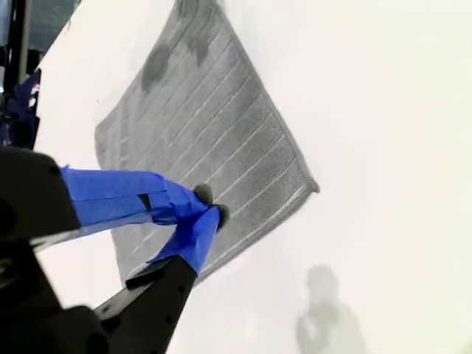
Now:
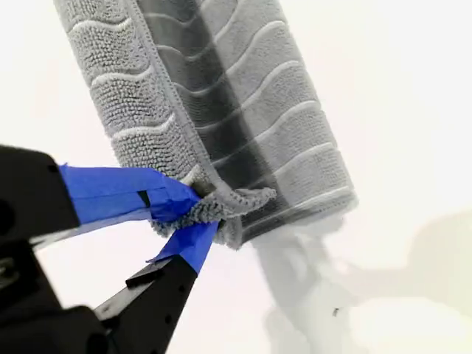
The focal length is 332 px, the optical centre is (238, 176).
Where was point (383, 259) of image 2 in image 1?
out of view
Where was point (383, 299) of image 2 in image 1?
out of view
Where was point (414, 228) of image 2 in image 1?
out of view
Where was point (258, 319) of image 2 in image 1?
out of view
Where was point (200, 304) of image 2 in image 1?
out of view
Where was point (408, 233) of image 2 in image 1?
out of view
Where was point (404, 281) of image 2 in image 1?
out of view
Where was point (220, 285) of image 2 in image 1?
out of view
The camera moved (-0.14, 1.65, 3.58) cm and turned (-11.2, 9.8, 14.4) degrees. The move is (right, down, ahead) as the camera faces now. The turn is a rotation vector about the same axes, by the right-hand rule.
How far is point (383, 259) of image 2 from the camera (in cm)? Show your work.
In image 1: out of view, so can't triangulate
Estimated depth: about 15.8 cm
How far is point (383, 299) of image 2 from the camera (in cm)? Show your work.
In image 1: out of view, so can't triangulate
Estimated depth: about 15.8 cm
